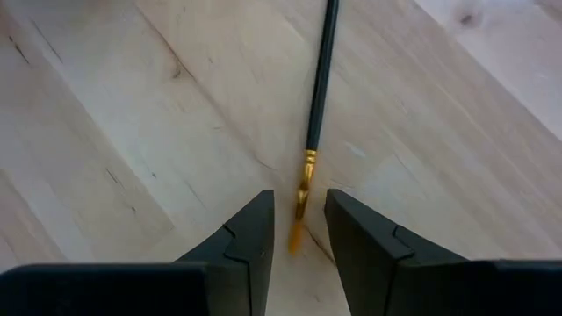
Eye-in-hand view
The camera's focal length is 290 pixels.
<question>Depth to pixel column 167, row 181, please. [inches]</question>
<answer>4.6 inches.</answer>
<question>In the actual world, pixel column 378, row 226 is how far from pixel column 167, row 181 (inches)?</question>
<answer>3.3 inches.</answer>
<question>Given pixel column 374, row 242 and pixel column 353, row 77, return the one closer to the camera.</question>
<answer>Pixel column 374, row 242.</answer>
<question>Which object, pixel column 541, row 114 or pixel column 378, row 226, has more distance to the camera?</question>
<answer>Pixel column 541, row 114.</answer>
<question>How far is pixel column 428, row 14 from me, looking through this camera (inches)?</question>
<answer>4.5 inches.</answer>
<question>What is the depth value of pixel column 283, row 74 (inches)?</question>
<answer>4.6 inches.</answer>
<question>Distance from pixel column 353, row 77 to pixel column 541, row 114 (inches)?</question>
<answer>2.9 inches.</answer>
